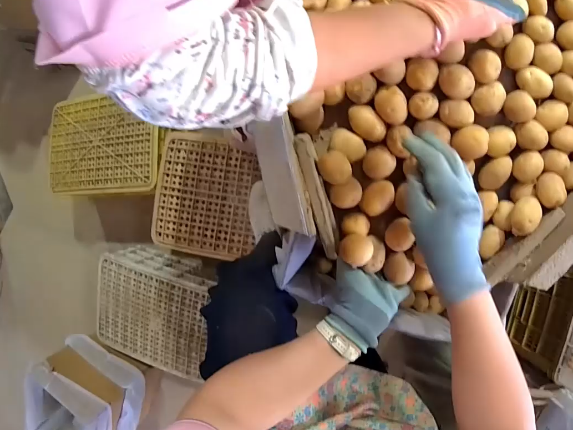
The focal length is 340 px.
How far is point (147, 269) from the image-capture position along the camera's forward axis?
41.82 inches

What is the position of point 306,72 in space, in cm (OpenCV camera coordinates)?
(1.1, -9.9, 22.4)

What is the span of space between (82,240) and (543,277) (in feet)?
5.330

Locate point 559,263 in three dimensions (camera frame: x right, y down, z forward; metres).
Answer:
(0.339, 0.069, 0.331)

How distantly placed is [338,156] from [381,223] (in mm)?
136

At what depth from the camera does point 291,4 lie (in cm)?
20.9

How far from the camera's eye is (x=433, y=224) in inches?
12.60

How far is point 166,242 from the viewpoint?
1.031m

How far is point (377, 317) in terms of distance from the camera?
0.408m

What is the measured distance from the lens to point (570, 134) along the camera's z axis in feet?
1.151

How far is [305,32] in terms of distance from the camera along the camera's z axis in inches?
8.38

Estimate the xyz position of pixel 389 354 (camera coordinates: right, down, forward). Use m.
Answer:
(0.384, 0.557, 1.234)

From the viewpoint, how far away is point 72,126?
104.1 centimetres

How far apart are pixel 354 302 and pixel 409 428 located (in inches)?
14.35

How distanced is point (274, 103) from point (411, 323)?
1.726 ft

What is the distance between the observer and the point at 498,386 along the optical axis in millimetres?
275

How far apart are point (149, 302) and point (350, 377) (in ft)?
2.417
